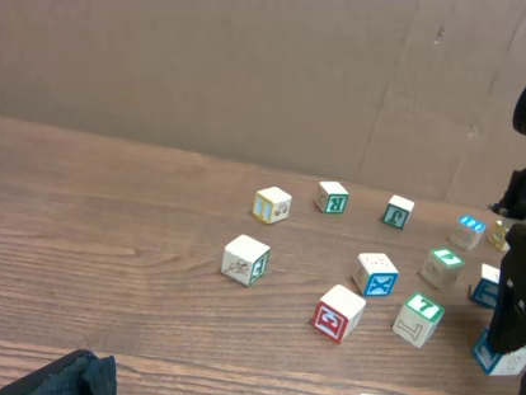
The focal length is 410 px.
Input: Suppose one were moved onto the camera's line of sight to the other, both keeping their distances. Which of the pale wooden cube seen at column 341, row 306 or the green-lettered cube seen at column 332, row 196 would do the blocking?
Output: the pale wooden cube
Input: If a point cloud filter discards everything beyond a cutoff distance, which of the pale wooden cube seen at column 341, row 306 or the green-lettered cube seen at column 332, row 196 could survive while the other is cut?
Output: the pale wooden cube
